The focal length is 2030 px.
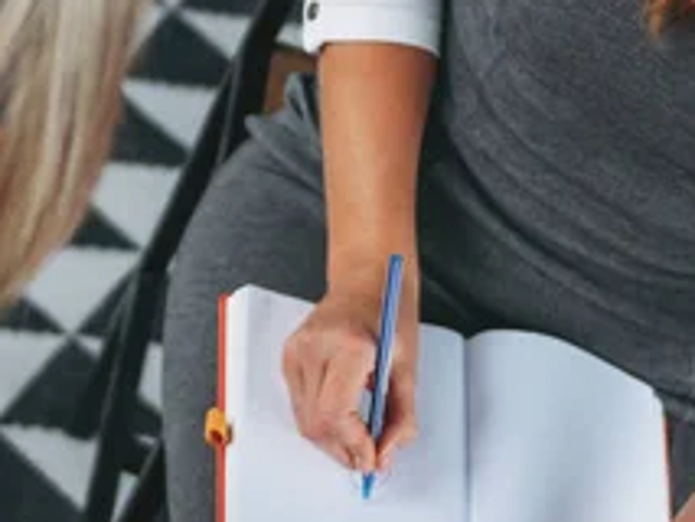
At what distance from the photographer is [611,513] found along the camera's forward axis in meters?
1.17

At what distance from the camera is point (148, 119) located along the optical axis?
1.96 meters

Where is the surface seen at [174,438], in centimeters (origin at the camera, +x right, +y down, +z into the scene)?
(-10, 11, 121)

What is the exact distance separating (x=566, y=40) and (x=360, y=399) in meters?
0.24

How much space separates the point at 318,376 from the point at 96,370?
2.09 ft

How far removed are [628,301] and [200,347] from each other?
0.26 meters

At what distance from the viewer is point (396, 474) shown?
1137 mm

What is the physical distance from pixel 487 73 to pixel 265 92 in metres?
0.29

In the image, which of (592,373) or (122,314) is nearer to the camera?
(592,373)

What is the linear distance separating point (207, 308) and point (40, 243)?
42 centimetres

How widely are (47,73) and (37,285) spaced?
111cm

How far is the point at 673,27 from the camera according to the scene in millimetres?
1127

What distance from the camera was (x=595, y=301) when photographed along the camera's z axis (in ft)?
4.06

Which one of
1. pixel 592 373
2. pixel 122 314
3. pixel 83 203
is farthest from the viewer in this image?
pixel 122 314

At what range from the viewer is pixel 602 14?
1.15 meters

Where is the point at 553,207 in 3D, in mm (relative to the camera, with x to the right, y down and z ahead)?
(124, -33, 1229)

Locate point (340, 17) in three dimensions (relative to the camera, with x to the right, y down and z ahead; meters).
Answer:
(0.00, -0.15, 1.23)

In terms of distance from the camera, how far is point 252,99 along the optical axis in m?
1.46

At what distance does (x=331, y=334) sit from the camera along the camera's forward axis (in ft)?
3.72

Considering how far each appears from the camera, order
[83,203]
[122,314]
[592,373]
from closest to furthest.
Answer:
[83,203] < [592,373] < [122,314]

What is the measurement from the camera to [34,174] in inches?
30.7

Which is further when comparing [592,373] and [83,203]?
[592,373]
